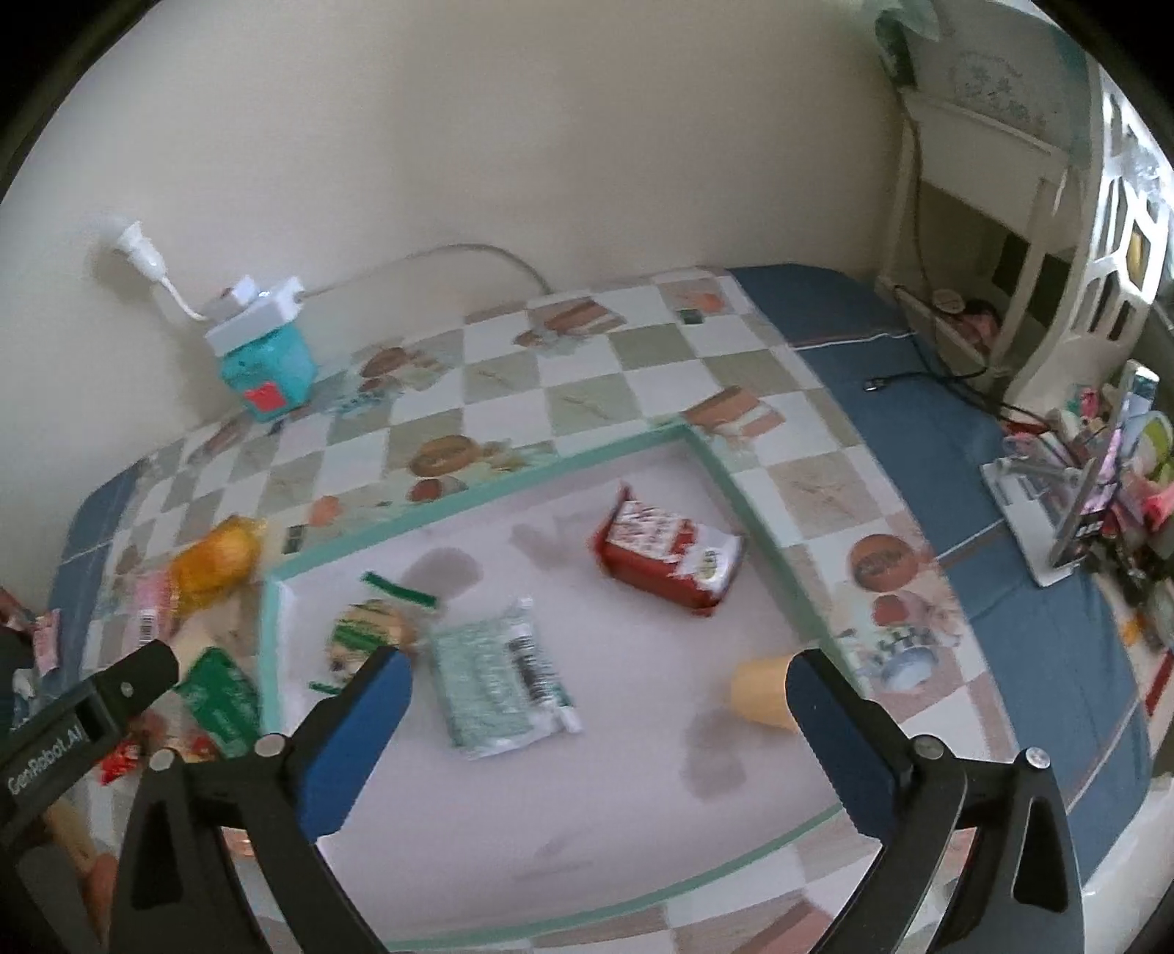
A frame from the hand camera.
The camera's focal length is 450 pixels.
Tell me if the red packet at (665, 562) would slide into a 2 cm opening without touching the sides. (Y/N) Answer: N
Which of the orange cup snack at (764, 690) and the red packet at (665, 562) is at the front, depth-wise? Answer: orange cup snack
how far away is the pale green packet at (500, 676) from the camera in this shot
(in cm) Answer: 19.2
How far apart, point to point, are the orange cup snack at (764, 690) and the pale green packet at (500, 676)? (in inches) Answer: 4.7
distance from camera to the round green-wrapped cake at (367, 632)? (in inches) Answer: 8.5
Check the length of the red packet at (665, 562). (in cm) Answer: 7.1
